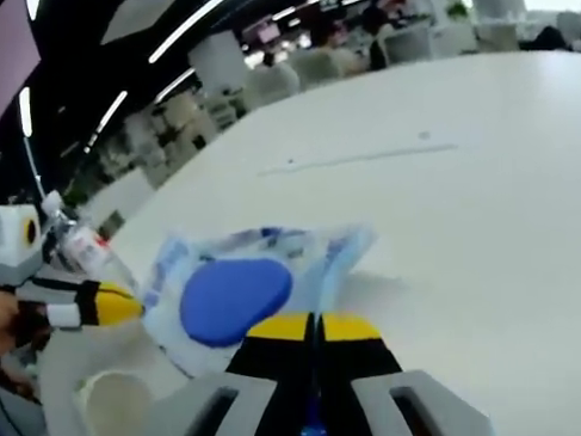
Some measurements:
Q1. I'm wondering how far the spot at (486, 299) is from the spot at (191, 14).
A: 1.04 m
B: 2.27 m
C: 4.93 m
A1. C: 4.93 m

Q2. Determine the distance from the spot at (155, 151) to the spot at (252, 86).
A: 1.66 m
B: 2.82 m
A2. B: 2.82 m

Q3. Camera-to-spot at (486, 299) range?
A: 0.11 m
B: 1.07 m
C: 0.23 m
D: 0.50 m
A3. A: 0.11 m

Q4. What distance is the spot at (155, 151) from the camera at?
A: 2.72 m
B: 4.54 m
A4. B: 4.54 m

